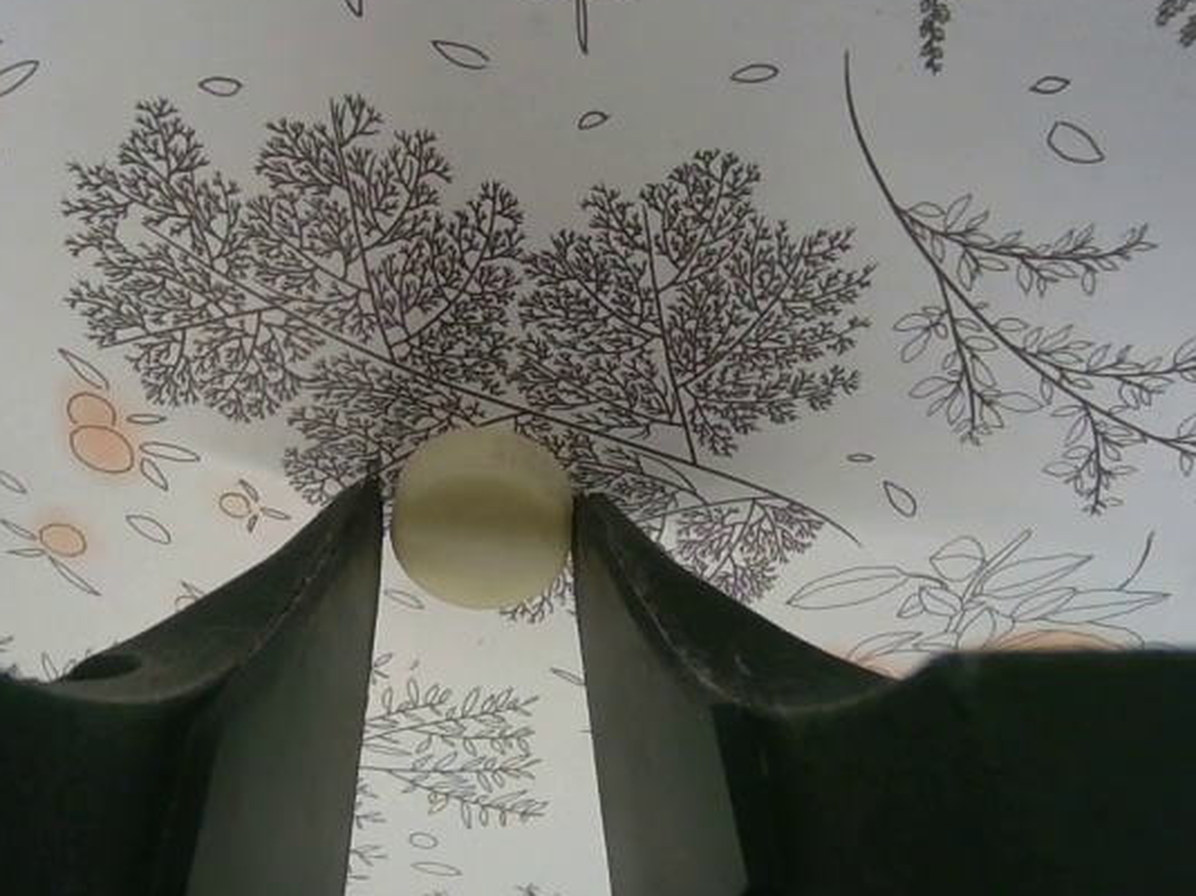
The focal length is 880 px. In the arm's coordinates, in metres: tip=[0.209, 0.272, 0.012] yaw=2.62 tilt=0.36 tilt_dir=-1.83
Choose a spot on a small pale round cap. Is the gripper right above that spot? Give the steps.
Small pale round cap: pixel (482, 516)
Spot straight below the gripper: (475, 508)
Offset right in the picture ~ 0.002 m
Offset up in the picture ~ 0.007 m
Picture right, in the arm's axes = (cos(yaw), sin(yaw)) = (cos(2.62), sin(2.62)) = (-0.867, 0.498)
Picture up, in the arm's axes = (-sin(yaw), cos(yaw)) = (-0.498, -0.867)
Move = offset right * picture right + offset up * picture up = 0.002 * (-0.867, 0.498) + 0.007 * (-0.498, -0.867) = (-0.005, -0.005) m
Goal = tip + move = (0.209, 0.272) + (-0.005, -0.005) = (0.204, 0.267) m
Distance to move = sqrt((-0.005)**2 + (-0.005)**2) = 0.007 m
Lined up (within 0.02 m)? 0.007 < 0.02, so yes
